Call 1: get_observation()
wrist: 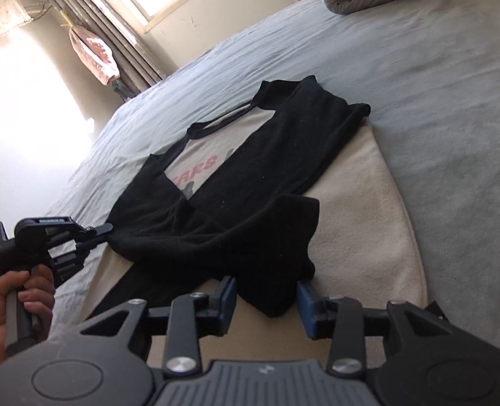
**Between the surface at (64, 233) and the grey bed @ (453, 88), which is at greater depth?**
It's the surface at (64, 233).

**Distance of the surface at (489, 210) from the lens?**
Depth: 124 millimetres.

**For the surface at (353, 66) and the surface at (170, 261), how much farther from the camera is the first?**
Looks like 107 millimetres.

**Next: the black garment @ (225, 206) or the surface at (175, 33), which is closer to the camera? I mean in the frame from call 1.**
The black garment @ (225, 206) sits closer.

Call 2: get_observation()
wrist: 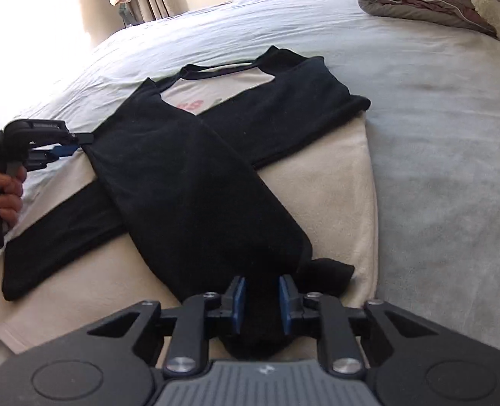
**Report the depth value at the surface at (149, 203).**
Looks like 214 millimetres.

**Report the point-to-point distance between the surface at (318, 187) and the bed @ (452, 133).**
They're about 150 millimetres apart.

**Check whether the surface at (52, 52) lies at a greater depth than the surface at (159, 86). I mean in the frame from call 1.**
Yes.

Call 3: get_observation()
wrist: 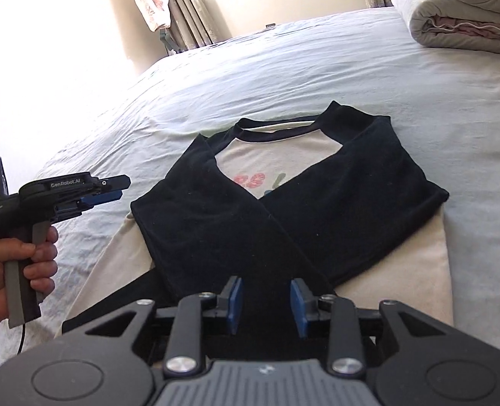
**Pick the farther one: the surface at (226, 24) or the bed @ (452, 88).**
It would be the surface at (226, 24).

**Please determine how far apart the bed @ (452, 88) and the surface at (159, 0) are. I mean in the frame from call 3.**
It comes to 2468 millimetres.

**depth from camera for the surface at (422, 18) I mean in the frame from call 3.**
About 444 millimetres.

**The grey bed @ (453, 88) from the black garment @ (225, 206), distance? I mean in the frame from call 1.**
Estimated: 261 millimetres.

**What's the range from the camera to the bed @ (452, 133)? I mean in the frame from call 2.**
208 millimetres, roughly.

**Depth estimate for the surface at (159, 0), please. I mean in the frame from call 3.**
1883 millimetres or so.

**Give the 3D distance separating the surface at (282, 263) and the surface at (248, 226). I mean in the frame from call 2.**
About 44 millimetres, straight-line.

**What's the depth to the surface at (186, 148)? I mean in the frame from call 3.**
477 millimetres or so.

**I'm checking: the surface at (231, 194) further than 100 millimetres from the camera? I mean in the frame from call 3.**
Yes.

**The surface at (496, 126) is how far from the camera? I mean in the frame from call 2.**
Maybe 204 millimetres.

